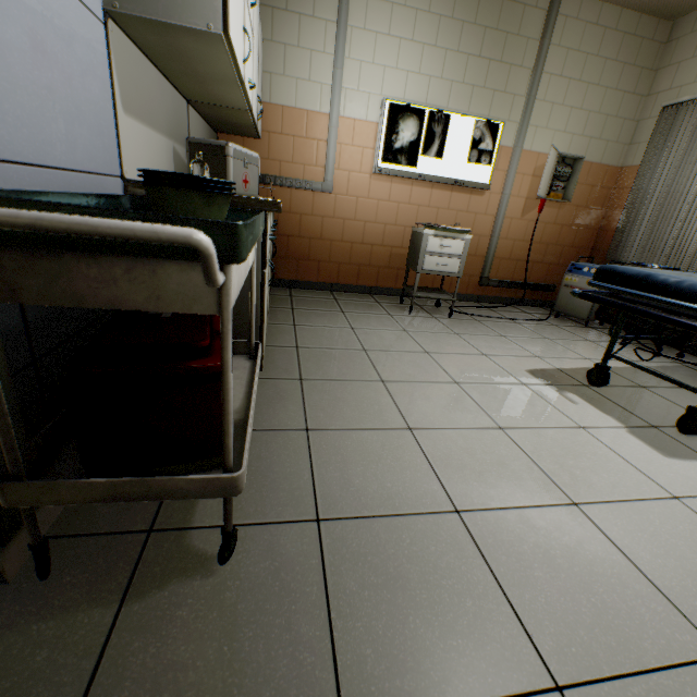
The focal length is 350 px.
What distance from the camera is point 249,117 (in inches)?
101

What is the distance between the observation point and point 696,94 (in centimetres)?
351

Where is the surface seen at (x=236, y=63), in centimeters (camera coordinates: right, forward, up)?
(-51, 159, 130)

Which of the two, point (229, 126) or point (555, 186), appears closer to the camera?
point (229, 126)

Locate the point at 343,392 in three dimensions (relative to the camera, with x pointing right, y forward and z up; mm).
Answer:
(-28, 1961, -248)

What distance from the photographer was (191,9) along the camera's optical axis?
1261 millimetres

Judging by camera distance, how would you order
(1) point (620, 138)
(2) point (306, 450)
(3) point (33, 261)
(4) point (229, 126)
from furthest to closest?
(1) point (620, 138)
(4) point (229, 126)
(2) point (306, 450)
(3) point (33, 261)

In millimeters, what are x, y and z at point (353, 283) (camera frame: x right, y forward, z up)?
(61, 4348, 808)

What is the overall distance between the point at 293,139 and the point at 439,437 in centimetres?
343

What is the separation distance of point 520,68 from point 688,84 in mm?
1759

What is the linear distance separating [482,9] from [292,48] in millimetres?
1972

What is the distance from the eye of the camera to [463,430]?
1.74 metres

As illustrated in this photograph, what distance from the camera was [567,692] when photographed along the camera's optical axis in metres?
0.79

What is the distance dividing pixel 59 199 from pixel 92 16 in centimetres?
74

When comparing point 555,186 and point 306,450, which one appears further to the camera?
point 555,186

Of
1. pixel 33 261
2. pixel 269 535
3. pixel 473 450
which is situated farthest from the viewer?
pixel 473 450

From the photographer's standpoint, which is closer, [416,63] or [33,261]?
[33,261]

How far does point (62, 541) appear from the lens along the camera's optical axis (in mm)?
975

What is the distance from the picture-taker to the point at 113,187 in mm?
1354

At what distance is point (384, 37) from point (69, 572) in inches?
181

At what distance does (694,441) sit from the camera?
1911 millimetres

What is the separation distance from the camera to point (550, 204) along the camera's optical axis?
14.5ft

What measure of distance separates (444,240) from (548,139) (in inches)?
82.1
